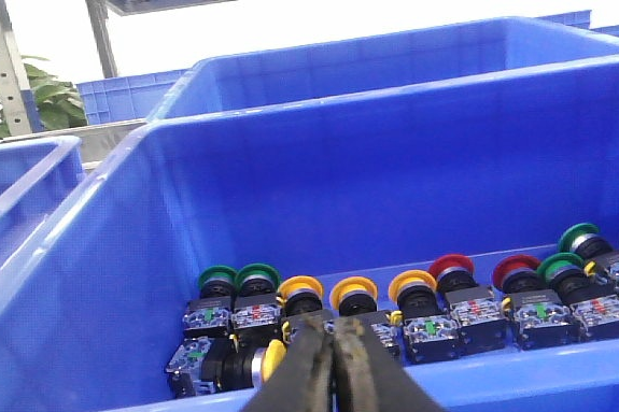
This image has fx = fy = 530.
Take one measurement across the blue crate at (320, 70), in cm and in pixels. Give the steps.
True span ≈ 43.3 cm
Edge pixels: (168, 91), (592, 32)
Span in the image = √((592 − 168)² + (91 − 32)²) = 428 px
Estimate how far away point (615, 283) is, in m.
0.389
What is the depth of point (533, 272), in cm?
40.1
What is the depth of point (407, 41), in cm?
70.7
